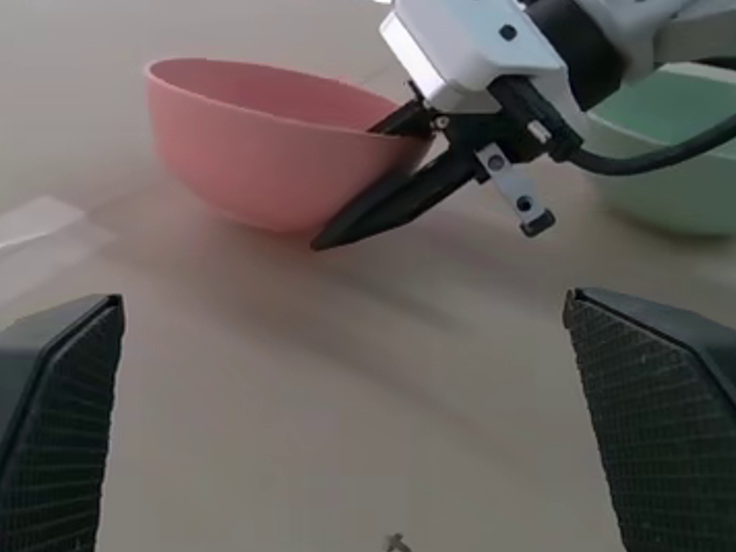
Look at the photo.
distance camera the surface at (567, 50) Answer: Somewhere near 0.331 metres.
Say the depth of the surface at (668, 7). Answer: 0.318 metres, roughly.
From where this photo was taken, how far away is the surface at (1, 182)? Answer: Its depth is about 0.420 metres.
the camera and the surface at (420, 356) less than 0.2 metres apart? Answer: no
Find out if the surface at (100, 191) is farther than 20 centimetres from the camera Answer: yes
